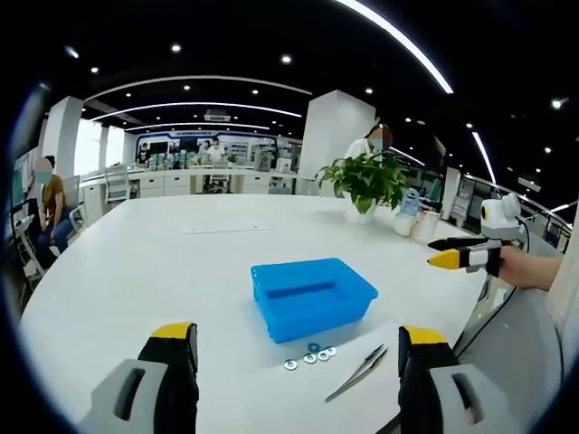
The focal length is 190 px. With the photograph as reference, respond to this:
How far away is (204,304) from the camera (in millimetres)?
258

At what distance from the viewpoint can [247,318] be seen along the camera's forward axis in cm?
25.1

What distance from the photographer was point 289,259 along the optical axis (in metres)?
0.437

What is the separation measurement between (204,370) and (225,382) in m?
0.030

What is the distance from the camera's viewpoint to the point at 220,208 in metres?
0.747

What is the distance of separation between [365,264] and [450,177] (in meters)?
6.013

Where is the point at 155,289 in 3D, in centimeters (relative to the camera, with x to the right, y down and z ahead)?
(-25.2, 9.8, 25.1)

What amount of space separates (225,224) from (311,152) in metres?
2.940

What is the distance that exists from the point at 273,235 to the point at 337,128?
9.053 feet

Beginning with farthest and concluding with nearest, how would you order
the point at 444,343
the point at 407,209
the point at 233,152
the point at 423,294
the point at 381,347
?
1. the point at 233,152
2. the point at 407,209
3. the point at 423,294
4. the point at 381,347
5. the point at 444,343

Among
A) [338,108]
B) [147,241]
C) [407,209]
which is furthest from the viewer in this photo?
[338,108]

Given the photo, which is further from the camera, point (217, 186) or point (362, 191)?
point (217, 186)

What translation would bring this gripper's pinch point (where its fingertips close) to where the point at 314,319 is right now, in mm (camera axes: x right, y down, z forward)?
(15, 49, 105)

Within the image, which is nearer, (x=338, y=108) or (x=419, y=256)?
(x=419, y=256)

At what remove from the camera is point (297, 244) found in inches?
20.44

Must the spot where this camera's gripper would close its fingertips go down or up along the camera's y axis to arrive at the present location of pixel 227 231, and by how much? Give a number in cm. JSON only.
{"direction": "up", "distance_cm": 6.4}

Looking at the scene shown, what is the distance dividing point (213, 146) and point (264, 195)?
13.907ft

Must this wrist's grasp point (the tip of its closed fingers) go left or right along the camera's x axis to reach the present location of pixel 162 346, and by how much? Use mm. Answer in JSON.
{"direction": "left", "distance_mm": 68}

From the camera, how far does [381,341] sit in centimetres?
23.1

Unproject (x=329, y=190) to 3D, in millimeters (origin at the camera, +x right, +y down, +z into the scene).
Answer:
(421, -607, 2586)

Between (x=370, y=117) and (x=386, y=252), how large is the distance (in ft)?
10.597

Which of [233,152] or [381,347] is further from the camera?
[233,152]

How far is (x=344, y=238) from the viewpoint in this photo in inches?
24.26

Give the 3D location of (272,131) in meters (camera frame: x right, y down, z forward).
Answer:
(-0.788, -3.010, 4.981)

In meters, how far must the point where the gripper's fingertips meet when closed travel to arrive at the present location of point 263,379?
0.122

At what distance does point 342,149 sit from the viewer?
2788mm

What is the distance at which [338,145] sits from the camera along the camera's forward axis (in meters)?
2.743
